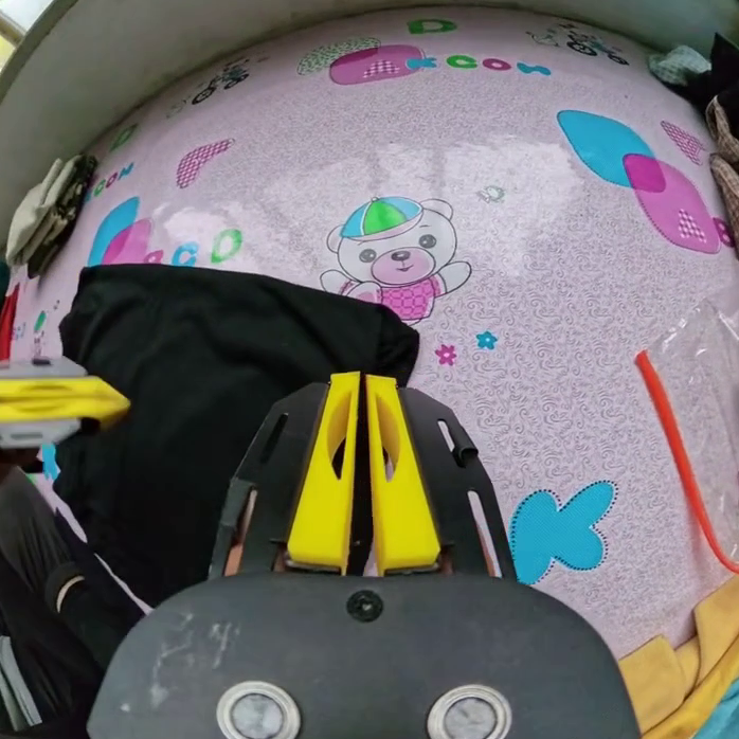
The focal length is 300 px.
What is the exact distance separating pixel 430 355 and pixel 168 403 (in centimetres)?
27.5

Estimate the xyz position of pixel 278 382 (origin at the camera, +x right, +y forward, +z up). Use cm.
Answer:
(-8.0, 25.3, -1.1)

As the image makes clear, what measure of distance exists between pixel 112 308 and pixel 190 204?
0.18 metres

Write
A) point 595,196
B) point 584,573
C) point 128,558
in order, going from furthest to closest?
1. point 128,558
2. point 595,196
3. point 584,573

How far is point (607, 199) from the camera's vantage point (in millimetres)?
228

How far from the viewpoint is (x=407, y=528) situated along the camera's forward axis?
63 mm

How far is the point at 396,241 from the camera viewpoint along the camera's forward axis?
0.26 metres

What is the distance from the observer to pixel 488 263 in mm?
242

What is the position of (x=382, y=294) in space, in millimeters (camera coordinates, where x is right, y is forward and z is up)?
(12, 257, 66)

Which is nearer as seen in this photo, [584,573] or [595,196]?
[584,573]

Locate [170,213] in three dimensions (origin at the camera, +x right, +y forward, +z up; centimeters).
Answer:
(-29.0, 34.3, 23.0)

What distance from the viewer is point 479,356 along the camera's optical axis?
9.15 inches

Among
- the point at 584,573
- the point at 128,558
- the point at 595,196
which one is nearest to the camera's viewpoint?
the point at 584,573

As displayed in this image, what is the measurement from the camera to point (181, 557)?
9.94 inches

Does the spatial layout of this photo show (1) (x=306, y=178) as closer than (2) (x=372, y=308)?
No

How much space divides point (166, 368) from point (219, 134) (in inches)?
15.17

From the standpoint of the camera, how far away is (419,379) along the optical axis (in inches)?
9.42

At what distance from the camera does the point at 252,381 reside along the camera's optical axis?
259mm

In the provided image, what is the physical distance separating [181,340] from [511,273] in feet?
1.11

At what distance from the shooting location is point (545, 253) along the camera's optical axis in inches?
9.20

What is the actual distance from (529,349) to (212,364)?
11.54 inches

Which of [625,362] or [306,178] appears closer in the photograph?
[625,362]

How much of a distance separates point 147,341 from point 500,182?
434 millimetres
